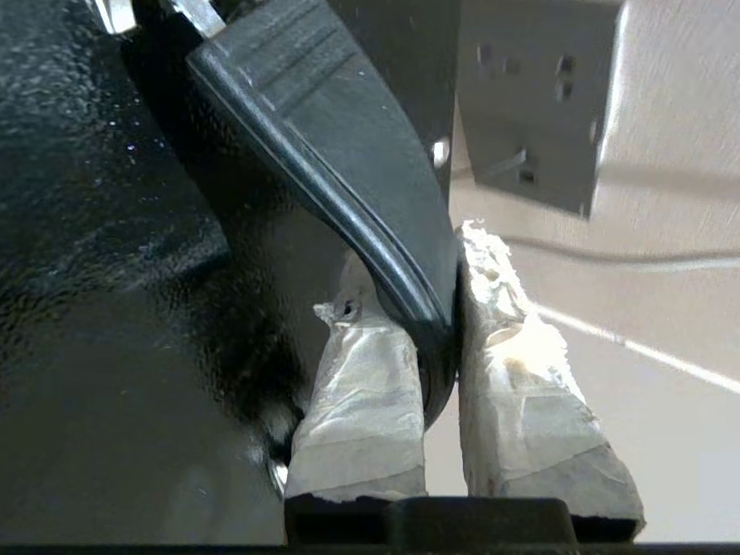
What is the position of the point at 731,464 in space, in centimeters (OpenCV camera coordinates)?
(33.8, 17.5, 48.7)

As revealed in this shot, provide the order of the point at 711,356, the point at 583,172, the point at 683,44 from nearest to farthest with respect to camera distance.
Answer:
the point at 683,44, the point at 583,172, the point at 711,356

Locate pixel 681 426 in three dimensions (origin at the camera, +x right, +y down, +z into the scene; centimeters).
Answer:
(30.4, 14.6, 51.1)

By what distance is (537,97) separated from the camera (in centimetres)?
30.7

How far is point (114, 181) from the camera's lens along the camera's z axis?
0.317ft

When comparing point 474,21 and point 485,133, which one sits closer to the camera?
point 474,21

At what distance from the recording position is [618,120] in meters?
0.294

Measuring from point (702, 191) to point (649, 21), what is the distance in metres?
0.122

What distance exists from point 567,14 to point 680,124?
86mm

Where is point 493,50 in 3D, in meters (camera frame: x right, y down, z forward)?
(0.068, -0.125, 0.293)

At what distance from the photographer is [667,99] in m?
0.266

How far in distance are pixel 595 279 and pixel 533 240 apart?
6.7cm

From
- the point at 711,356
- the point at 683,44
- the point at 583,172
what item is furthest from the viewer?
the point at 711,356

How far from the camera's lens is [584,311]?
0.530 meters

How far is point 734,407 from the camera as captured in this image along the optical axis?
1.653 ft

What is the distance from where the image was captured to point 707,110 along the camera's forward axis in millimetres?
260

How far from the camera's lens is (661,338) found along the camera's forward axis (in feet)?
1.649

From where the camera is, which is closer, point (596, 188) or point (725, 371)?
point (596, 188)

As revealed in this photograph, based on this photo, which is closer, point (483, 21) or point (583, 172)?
point (483, 21)

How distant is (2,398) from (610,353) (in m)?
0.563

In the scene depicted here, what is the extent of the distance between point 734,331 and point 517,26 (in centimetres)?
32.4

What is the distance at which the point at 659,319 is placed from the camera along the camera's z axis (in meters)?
0.472

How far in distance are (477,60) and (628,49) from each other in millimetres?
83
